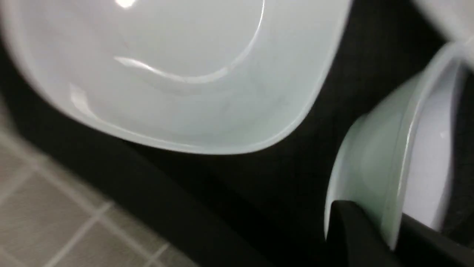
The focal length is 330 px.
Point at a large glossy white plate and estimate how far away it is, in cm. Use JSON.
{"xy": [190, 75], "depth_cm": 15.5}
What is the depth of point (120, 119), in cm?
13.7
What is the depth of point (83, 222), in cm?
17.0
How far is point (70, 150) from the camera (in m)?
0.137
